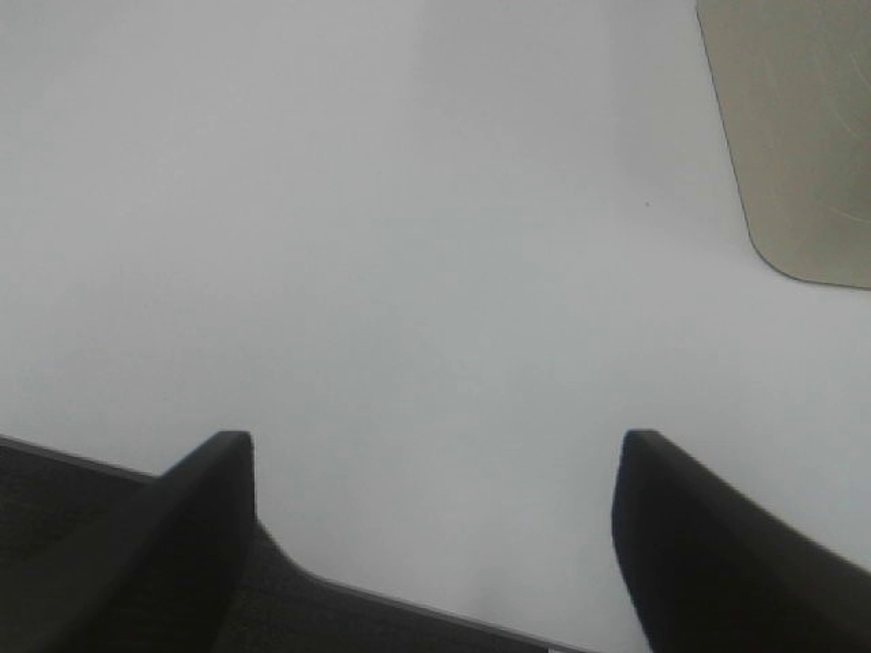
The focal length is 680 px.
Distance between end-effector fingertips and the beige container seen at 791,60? Around 15.5 in, I'd say.
